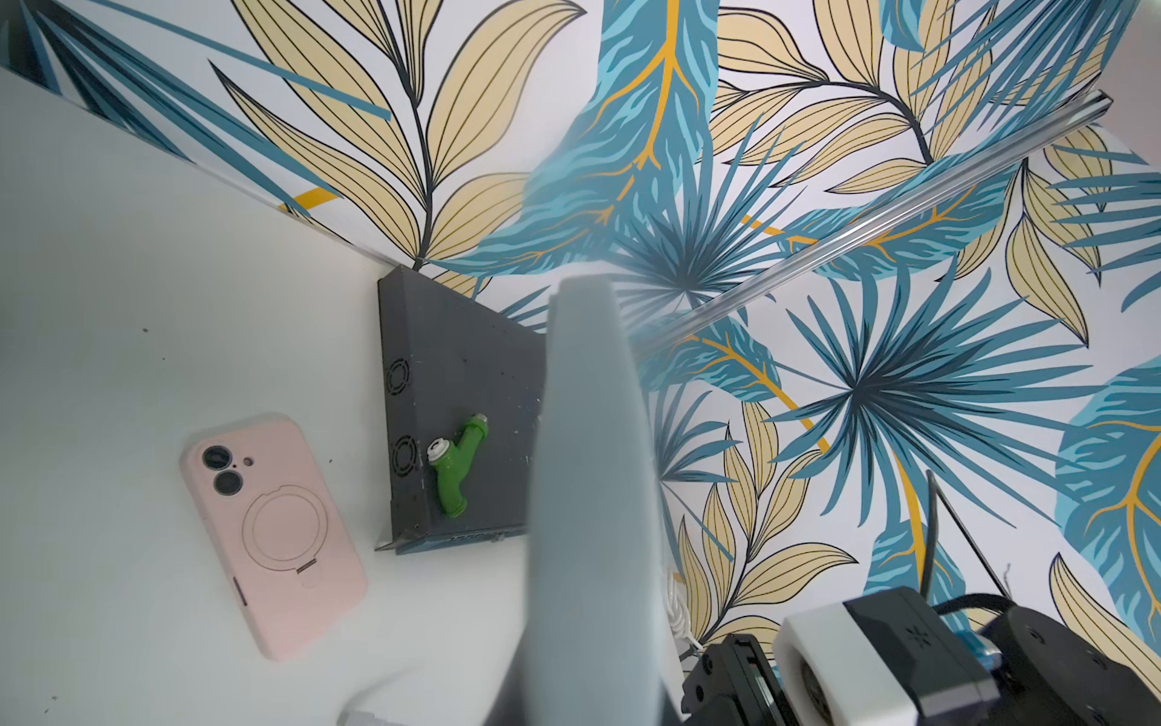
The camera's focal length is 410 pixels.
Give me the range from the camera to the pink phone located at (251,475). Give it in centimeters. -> About 29.1 cm.
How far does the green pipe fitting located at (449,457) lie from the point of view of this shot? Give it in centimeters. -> Approximately 37.9 cm.
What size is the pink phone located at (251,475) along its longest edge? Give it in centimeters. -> Approximately 15.1 cm.
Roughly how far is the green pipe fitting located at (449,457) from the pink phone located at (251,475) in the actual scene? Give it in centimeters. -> My estimate is 14.4 cm.
